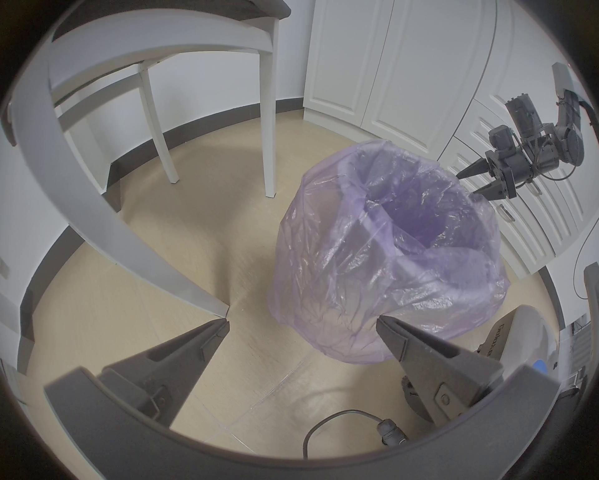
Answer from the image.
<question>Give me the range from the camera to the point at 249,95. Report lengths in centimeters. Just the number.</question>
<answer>71.5</answer>
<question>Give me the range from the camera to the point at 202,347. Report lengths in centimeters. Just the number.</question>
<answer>6.4</answer>
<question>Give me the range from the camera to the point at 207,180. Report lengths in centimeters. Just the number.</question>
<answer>48.4</answer>
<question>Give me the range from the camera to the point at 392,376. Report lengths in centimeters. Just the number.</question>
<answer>23.0</answer>
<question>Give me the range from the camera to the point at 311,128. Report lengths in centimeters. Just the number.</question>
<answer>80.6</answer>
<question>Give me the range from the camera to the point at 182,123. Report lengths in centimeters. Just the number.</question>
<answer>57.1</answer>
